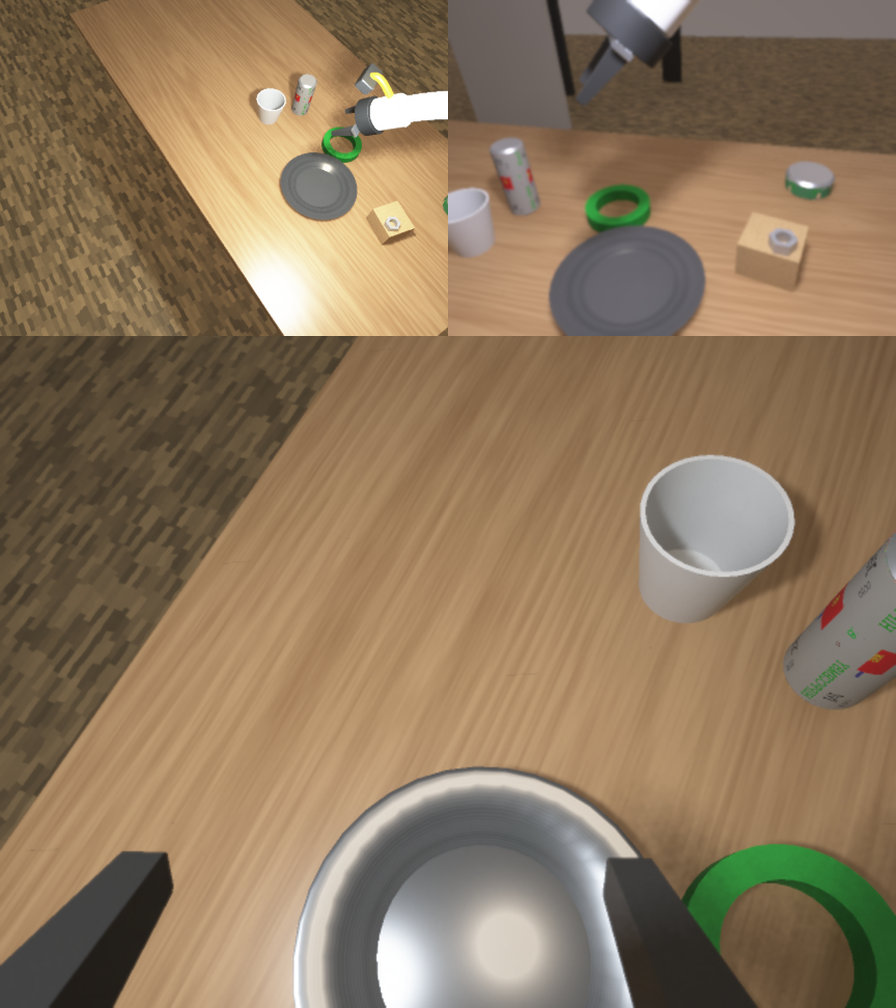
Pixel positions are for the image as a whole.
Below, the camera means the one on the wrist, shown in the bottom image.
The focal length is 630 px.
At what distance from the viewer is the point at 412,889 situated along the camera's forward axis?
379 mm

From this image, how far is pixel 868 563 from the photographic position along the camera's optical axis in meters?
0.314

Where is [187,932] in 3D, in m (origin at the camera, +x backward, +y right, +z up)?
(-0.387, -0.159, -0.158)

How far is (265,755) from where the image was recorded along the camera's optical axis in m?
0.426

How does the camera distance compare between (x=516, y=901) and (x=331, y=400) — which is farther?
(x=331, y=400)

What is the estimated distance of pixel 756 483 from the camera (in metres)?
0.382

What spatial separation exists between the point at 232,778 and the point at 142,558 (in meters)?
1.086

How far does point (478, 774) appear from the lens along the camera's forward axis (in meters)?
0.389

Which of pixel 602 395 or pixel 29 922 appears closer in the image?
pixel 29 922

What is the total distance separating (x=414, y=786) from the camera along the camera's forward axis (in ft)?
1.277

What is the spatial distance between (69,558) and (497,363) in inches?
46.33

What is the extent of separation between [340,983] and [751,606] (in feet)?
1.160

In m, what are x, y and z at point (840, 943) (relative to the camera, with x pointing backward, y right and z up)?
(-0.349, 0.216, -0.149)

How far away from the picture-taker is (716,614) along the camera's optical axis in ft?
1.418

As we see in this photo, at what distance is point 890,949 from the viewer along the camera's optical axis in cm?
32.4

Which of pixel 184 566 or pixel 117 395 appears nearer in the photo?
pixel 184 566

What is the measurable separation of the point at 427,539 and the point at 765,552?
0.756 feet

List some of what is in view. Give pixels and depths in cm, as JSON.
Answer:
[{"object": "plate", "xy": [465, 900], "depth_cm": 37.3}, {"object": "can", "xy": [850, 638], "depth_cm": 33.3}, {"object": "cup", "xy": [708, 534], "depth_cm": 43.1}]
